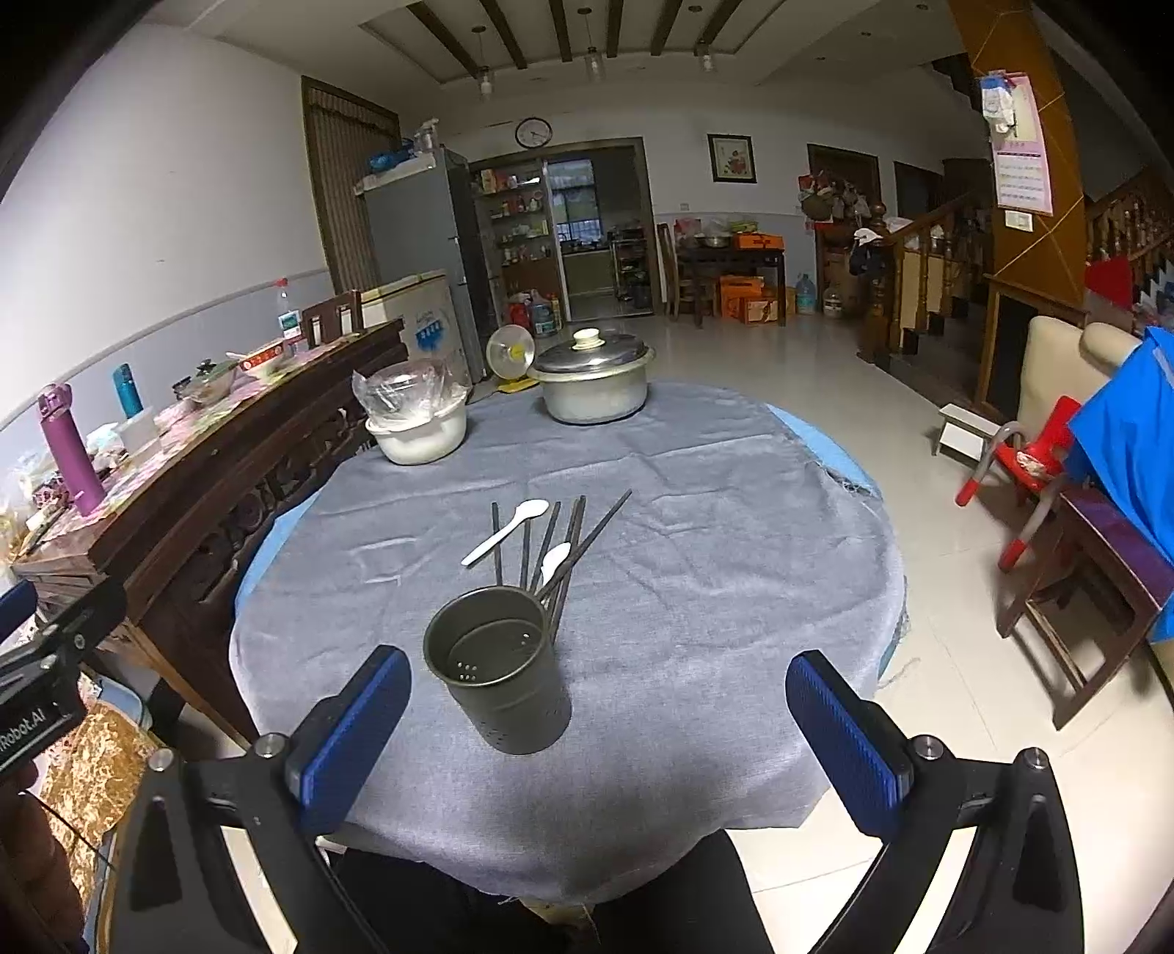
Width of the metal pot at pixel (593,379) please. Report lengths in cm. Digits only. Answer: 19.3
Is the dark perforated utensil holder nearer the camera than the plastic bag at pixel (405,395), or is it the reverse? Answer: dark perforated utensil holder
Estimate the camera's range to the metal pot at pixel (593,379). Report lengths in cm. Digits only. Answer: 66.5
